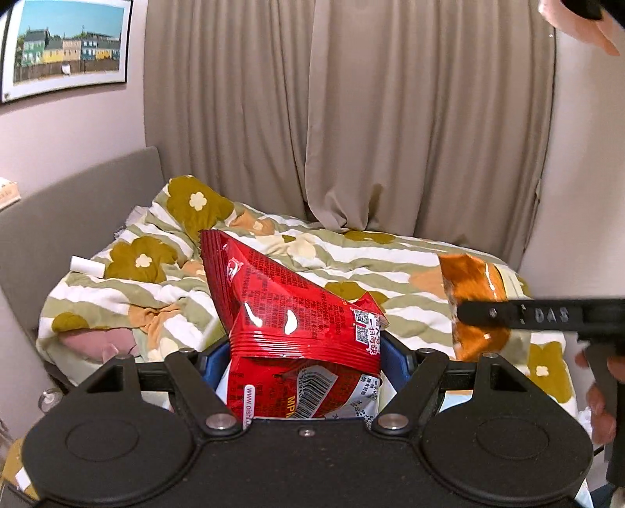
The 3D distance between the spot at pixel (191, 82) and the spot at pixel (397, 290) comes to 55.2 inches.
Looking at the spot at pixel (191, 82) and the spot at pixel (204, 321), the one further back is the spot at pixel (191, 82).
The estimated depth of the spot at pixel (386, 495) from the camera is 1.5 inches.
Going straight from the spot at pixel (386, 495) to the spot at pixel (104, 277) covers 42.2 inches.
